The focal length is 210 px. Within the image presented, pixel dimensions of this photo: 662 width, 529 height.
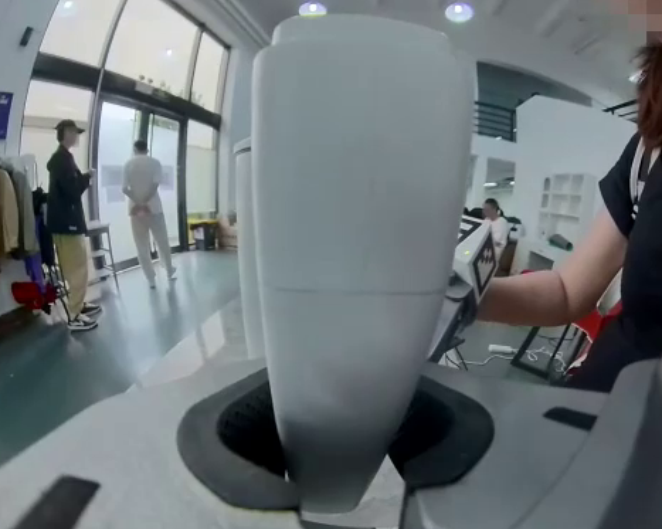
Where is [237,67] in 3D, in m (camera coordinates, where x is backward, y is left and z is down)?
(-3.397, 2.086, -4.362)

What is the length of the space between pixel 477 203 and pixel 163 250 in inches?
232.51

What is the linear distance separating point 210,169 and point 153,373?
4.86 m

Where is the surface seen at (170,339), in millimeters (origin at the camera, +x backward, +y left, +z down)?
(-1562, 1378, 678)

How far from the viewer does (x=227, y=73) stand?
345.4cm

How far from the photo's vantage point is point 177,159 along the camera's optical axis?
3155 millimetres

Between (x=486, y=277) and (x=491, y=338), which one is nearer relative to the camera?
(x=486, y=277)

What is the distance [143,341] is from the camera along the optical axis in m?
1.46

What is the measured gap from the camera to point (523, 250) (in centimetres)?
310.1

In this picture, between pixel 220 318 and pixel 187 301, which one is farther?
pixel 187 301

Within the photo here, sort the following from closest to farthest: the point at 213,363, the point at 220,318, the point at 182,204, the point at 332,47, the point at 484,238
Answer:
the point at 332,47 → the point at 484,238 → the point at 213,363 → the point at 220,318 → the point at 182,204

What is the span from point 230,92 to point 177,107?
1.40 m

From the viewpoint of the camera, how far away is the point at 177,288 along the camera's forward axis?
2366mm

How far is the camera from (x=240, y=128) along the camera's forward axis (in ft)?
13.48

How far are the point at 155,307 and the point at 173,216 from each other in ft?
7.24

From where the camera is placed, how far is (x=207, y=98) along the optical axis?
334.4cm

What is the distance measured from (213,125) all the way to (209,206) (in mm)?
1783

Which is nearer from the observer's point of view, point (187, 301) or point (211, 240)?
point (187, 301)

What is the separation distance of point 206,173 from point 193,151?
562mm

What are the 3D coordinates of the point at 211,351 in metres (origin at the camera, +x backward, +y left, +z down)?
(-0.474, 0.291, 0.218)

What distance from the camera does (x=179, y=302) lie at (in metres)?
2.09

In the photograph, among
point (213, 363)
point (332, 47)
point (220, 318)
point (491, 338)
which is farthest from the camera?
point (491, 338)

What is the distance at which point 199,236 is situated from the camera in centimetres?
374.8
